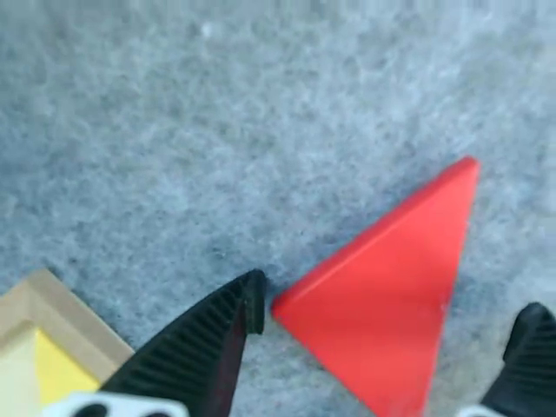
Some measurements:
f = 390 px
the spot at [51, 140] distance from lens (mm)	105
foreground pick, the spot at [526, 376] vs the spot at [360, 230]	spot at [526, 376]
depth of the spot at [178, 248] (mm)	115
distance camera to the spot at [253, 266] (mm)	116
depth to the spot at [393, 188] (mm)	105
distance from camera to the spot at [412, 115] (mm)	98
